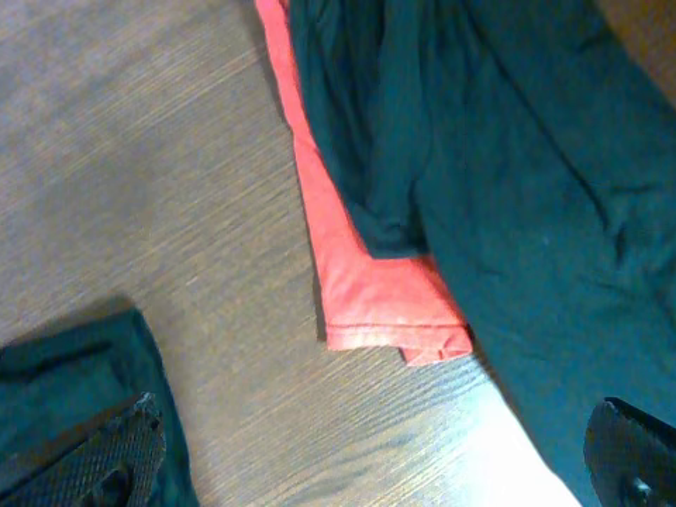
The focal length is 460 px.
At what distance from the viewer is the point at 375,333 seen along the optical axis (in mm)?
299

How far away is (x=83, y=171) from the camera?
0.32 m

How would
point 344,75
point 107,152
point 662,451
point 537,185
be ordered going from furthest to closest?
point 107,152
point 344,75
point 537,185
point 662,451

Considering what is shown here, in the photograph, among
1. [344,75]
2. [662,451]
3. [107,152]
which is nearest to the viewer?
[662,451]

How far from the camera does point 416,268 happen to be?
0.975 feet

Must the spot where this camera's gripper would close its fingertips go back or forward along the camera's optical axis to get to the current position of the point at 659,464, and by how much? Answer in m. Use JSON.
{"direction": "back", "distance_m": 0.026}

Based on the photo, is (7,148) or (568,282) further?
(7,148)

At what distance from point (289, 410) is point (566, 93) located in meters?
0.27

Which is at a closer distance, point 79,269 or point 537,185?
point 537,185

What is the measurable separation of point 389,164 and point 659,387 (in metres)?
0.23

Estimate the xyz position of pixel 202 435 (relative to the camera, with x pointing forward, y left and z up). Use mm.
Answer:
(305, 88, -119)

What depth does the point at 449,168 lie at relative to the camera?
27.8 cm

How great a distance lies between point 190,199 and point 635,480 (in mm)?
297

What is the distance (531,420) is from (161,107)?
32.8cm

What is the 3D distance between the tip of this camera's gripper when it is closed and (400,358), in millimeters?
217

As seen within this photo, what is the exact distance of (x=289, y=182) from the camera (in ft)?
1.04

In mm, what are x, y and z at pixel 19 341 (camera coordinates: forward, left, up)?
(314, 208, -58)

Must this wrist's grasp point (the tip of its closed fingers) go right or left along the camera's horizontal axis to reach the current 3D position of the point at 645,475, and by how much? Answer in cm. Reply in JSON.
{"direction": "right", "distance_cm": 4.4}

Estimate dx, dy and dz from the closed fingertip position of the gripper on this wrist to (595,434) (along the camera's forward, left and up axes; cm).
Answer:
(-0.6, -4.5, -0.2)

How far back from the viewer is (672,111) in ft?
0.93

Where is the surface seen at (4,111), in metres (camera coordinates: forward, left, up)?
(0.329, 0.227, 0.097)

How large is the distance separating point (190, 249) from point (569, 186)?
251 millimetres

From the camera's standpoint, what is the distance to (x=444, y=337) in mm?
294

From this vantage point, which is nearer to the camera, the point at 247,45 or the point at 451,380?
the point at 451,380

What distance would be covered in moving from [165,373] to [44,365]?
7.7 cm

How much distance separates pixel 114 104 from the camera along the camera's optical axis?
32.7 cm

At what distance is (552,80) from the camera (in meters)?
0.28
